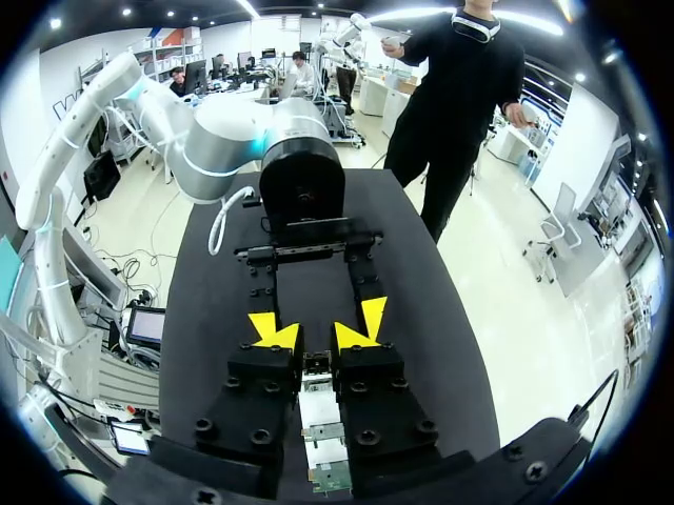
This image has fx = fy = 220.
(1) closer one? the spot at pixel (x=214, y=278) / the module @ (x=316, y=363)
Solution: The module @ (x=316, y=363).
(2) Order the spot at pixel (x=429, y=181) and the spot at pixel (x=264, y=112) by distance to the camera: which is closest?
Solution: The spot at pixel (x=264, y=112).
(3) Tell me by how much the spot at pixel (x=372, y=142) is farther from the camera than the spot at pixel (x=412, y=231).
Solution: ~2077 millimetres.
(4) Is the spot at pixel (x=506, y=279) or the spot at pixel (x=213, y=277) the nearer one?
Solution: The spot at pixel (x=213, y=277).
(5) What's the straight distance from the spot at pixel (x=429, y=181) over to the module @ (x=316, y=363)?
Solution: ~1163 millimetres.
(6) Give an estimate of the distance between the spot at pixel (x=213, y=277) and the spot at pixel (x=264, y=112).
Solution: ~362 millimetres.
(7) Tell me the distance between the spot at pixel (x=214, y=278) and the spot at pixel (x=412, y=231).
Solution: ~512 millimetres.
